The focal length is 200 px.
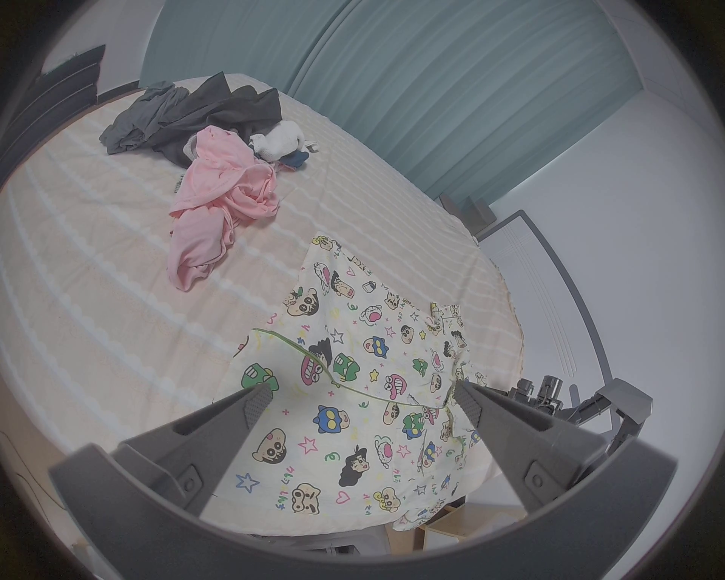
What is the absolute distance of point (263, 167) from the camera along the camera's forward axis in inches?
10.76

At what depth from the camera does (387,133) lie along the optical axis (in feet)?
3.646

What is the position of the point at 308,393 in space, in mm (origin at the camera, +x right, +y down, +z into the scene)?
(-75, 145, 249)

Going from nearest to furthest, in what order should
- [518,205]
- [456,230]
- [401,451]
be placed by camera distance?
1. [401,451]
2. [456,230]
3. [518,205]

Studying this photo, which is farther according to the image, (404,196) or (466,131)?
(466,131)

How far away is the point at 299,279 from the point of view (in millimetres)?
328

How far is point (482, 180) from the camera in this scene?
1312 millimetres

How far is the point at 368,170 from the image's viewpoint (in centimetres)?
78.3

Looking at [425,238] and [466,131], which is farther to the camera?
[466,131]

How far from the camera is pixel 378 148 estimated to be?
1205 millimetres

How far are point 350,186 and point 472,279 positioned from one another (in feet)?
2.018

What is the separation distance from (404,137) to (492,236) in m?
0.959

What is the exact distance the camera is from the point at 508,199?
1.274m

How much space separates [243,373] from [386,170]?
3.516ft

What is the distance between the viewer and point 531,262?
0.958 m

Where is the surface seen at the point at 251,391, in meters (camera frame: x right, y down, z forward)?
(-0.052, 0.048, 0.079)

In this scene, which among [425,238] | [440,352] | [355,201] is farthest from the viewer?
[425,238]

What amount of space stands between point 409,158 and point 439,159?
226mm

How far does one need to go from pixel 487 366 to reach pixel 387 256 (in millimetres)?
496

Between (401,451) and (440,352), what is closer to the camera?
(401,451)

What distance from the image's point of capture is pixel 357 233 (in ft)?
1.634

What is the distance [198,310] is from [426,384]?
437 mm

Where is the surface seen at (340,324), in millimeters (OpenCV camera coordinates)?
(-38, 61, 337)
